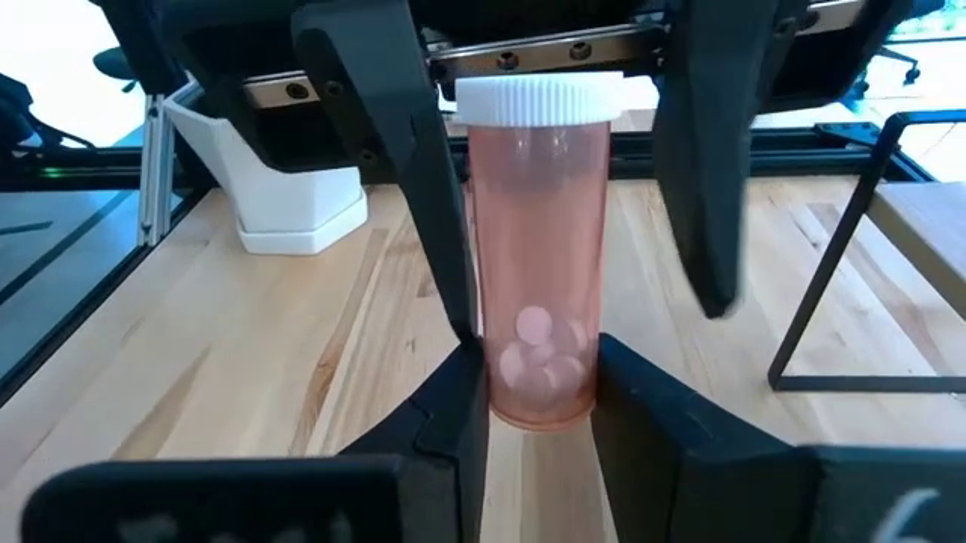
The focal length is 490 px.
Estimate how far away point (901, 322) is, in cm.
35.2
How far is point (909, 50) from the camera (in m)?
3.09
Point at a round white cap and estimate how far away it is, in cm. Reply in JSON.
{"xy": [541, 98], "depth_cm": 7.3}
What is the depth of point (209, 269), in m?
0.44
